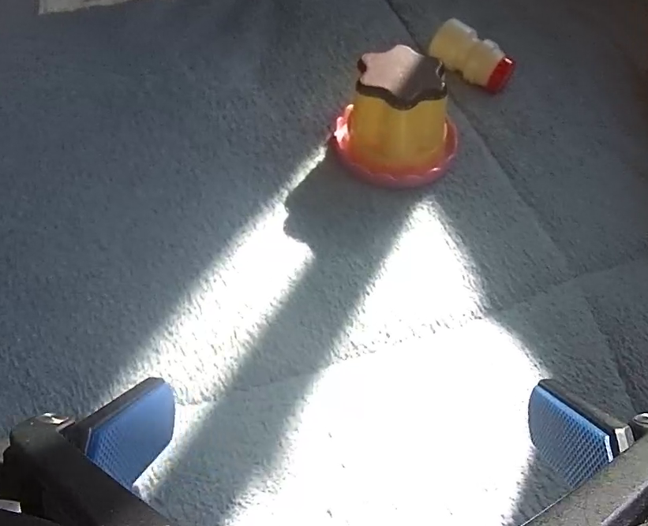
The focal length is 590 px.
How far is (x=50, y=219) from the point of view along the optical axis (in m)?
0.20

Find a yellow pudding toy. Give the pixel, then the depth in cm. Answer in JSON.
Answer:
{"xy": [398, 120], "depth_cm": 22.4}

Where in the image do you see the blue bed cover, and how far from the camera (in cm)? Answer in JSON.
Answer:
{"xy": [31, 195], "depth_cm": 20.9}

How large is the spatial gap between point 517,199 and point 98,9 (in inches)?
10.26

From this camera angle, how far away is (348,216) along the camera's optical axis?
229 millimetres

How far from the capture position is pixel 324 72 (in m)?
0.28

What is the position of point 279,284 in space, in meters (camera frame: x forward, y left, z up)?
(0.203, 0.015, -0.007)

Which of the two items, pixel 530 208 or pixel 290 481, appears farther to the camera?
pixel 530 208

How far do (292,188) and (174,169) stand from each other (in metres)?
0.05

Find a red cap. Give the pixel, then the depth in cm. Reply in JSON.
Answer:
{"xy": [500, 75], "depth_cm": 27.9}

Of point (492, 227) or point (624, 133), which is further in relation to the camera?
point (624, 133)

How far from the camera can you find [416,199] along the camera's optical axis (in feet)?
0.79

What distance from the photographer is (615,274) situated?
225mm

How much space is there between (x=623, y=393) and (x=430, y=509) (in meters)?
0.09

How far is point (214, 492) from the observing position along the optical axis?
0.15 metres

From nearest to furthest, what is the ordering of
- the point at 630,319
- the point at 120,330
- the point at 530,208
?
the point at 120,330 → the point at 630,319 → the point at 530,208

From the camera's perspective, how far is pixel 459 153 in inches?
10.16

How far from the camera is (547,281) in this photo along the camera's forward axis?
220 mm

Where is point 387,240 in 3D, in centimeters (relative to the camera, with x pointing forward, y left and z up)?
(22.3, -2.4, 0.9)

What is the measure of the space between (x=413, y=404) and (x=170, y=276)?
9.2 cm
